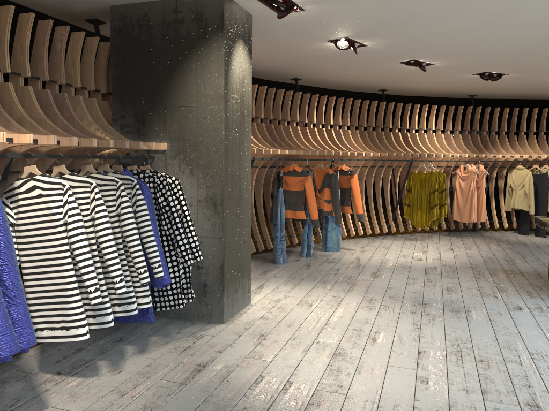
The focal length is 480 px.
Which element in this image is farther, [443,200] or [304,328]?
[443,200]

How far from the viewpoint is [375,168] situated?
28.6ft

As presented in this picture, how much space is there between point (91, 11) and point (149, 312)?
2808 millimetres

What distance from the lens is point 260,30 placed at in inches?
197

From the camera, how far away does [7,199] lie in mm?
2956

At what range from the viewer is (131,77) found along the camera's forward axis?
4.22 meters

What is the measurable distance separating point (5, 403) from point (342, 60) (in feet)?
17.8

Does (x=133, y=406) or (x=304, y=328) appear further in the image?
(x=304, y=328)

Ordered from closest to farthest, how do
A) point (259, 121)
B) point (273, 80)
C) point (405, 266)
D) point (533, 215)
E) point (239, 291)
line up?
point (239, 291) → point (405, 266) → point (259, 121) → point (273, 80) → point (533, 215)

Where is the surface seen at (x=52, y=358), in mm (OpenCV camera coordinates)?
(-1569, 1142, 3356)

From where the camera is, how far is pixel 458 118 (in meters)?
9.49

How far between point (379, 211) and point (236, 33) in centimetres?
560

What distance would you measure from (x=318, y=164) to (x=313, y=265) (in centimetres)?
210

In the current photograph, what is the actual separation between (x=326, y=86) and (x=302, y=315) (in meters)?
5.49

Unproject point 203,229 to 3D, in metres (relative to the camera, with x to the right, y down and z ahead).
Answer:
(-0.61, 0.28, 4.10)

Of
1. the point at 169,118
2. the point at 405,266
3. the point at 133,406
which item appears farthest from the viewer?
the point at 405,266

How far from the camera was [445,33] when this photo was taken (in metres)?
5.06

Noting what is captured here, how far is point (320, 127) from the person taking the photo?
8.13 meters

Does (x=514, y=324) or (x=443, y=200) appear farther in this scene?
(x=443, y=200)

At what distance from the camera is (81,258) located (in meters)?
2.77

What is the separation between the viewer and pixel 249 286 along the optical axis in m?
4.63

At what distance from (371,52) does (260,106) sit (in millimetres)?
1868

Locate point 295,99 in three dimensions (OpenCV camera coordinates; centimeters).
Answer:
(33, -159, 768)
